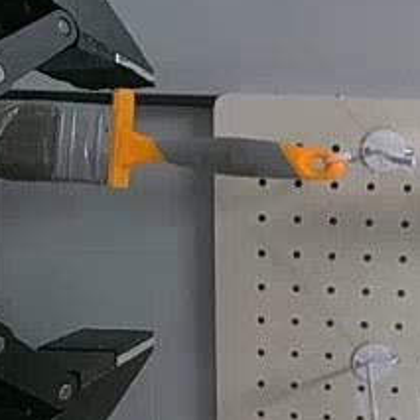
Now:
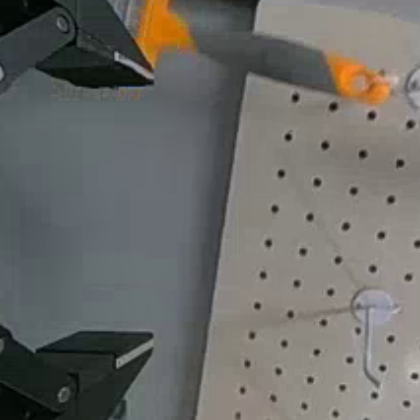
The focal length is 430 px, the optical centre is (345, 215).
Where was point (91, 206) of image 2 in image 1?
[84, 317]
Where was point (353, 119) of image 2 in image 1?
[319, 190]
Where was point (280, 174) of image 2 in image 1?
[261, 254]
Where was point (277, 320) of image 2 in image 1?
[282, 394]
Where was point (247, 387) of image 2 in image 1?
out of view
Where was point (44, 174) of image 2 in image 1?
[33, 295]
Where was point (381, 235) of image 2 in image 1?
[365, 292]
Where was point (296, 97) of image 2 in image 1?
[263, 182]
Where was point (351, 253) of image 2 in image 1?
[341, 314]
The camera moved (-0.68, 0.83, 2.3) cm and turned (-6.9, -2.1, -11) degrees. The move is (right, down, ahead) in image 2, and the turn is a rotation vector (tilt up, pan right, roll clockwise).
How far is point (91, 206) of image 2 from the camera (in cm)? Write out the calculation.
In image 1: (84, 317)
Lens distortion: small
Without the rotation = (84, 317) rotated by (6.9, 2.1, 11) degrees = (99, 214)
Disparity in x = 99 - 91 = 8 px, too small to triangulate
Depth ≈ 38.8 cm
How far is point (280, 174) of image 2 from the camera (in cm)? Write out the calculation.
In image 1: (261, 254)
Lens distortion: small
Without the rotation = (261, 254) rotated by (6.9, 2.1, 11) degrees = (276, 187)
Disparity in y = 187 - 174 = 13 px
Pixels from centre = 187 - 215 = -28 px
Depth = (focal length × move down - pixels from centre × move ahead) / disparity = (430 × 0.83 - (-28) × 2.3) / 13 = (356.9 - (-64.4)) / 13 = 421.3 / 13 = 32.4 cm
